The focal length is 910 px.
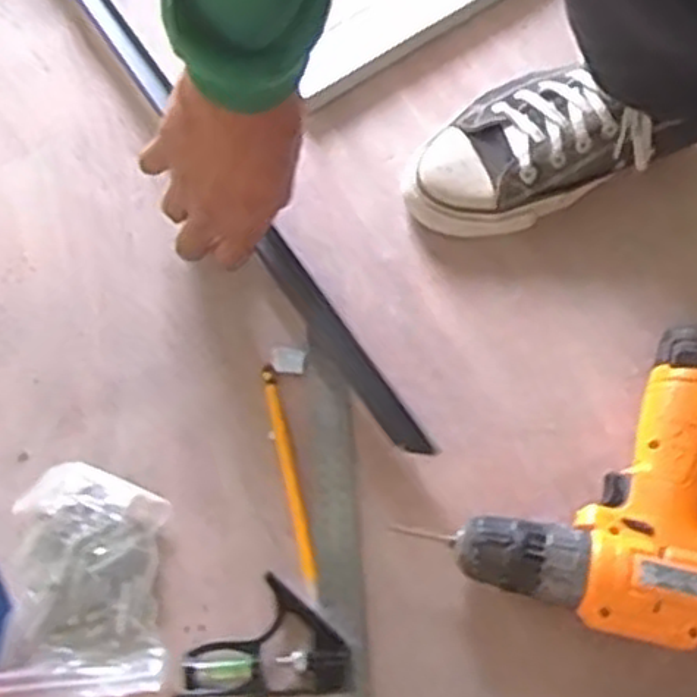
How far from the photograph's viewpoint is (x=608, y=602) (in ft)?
1.65

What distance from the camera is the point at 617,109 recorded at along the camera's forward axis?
2.070 ft

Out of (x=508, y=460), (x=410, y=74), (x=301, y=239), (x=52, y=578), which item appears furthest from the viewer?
(x=410, y=74)

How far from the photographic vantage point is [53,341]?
0.61 m

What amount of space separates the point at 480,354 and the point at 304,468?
0.14 metres

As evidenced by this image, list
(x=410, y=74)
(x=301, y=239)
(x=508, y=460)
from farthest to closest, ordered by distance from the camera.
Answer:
1. (x=410, y=74)
2. (x=301, y=239)
3. (x=508, y=460)

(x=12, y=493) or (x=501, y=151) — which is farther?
(x=501, y=151)

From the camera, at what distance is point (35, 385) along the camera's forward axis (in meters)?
0.60

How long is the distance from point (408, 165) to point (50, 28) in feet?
1.02

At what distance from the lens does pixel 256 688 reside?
1.671 feet

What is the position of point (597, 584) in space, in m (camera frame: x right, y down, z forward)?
(0.139, 0.131, 0.502)

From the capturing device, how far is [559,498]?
56.5 centimetres

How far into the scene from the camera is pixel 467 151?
2.156 ft

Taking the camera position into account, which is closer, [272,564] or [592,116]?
[272,564]

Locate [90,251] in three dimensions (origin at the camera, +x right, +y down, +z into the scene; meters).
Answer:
(-0.181, -0.068, 0.643)

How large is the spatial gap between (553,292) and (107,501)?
0.33 m

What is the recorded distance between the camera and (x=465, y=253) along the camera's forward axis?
0.66 meters

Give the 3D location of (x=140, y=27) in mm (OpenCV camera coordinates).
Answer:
(-168, -259, 748)

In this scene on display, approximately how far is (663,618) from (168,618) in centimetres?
28.2

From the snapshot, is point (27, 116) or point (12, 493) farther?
point (27, 116)

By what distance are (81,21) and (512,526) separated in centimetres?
52.3

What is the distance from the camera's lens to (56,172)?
67.3 centimetres
